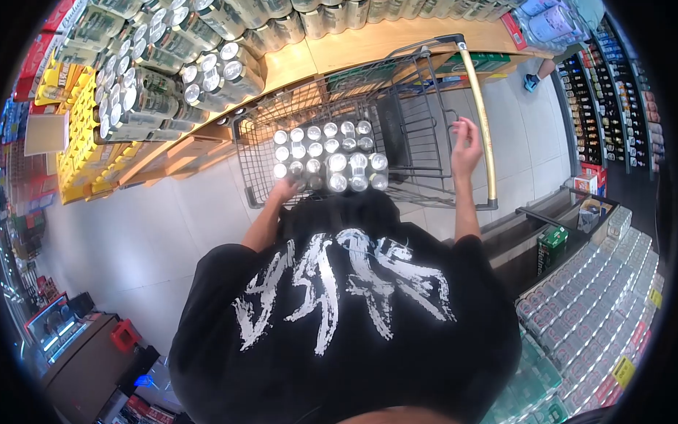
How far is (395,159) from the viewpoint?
0.798 meters

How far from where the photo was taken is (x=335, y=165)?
0.684m

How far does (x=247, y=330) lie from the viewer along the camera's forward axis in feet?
0.683

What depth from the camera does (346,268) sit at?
29.9 cm

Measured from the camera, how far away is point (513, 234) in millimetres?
1238

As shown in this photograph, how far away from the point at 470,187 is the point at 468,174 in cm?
3.0

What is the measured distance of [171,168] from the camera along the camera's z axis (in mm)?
949

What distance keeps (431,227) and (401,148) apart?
817 millimetres

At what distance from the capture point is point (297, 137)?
804 mm

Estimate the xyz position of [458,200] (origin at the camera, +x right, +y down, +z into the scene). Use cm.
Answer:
(27.1, -2.7, 45.5)

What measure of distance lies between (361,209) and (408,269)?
0.212 metres

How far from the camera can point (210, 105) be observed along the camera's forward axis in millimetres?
504

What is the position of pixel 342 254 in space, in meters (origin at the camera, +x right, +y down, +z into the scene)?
(0.006, 0.063, 0.328)

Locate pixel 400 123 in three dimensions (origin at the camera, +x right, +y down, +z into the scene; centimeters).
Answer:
(21.0, -30.0, 70.0)

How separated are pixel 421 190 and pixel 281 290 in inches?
51.43

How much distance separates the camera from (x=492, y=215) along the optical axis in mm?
1401

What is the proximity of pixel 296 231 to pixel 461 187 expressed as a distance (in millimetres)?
386

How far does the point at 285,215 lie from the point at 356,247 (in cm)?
29.6
